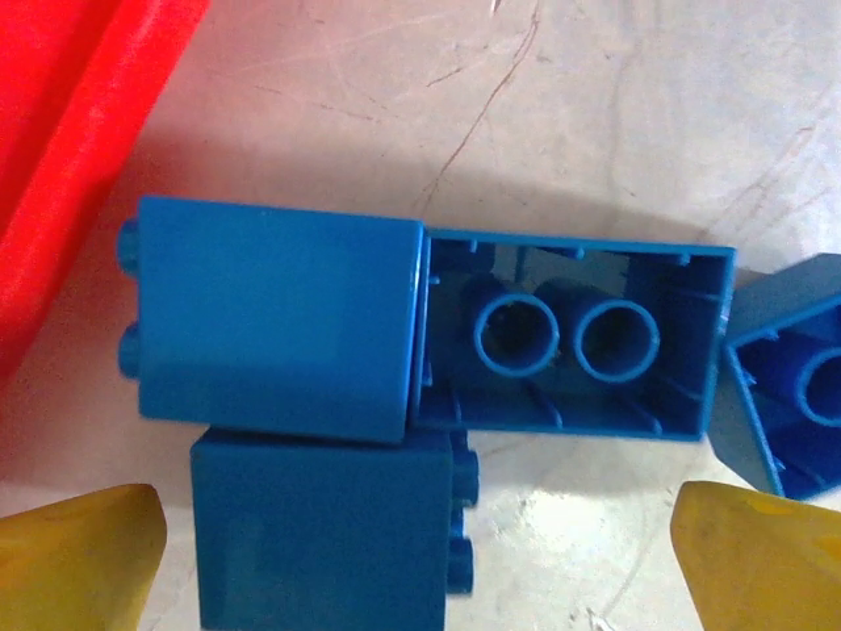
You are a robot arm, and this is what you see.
Would the small blue lego at (775, 427) sit on the left once the photo is rotated through 180 degrees? -> yes
To stack the small blue lego at (775, 427) on top of the blue brick at (322, 535), which way across the picture must the small blue lego at (775, 427) be moved, right or left? -> left
